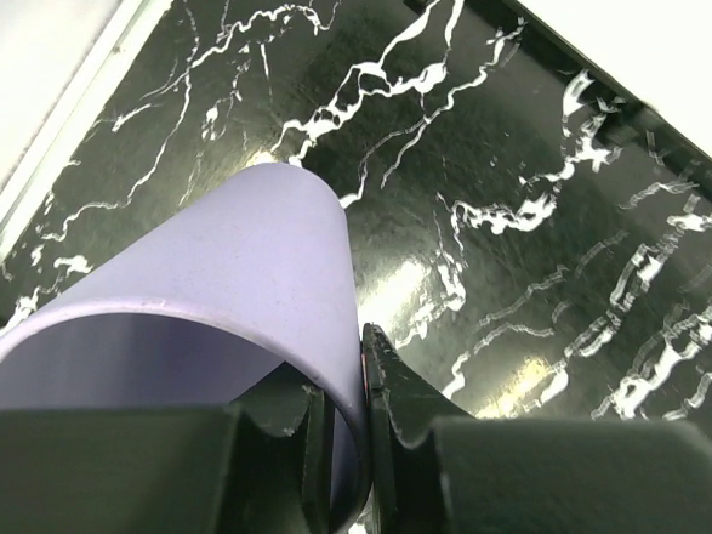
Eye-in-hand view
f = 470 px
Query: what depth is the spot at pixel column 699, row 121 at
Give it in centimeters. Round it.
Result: 25cm
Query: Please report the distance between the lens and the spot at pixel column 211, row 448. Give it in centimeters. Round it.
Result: 3cm
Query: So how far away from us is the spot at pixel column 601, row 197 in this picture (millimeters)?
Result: 297mm
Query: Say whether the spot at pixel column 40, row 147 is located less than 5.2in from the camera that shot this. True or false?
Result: False
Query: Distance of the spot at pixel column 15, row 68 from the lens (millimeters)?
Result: 246mm
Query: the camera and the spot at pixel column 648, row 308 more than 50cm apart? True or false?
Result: False
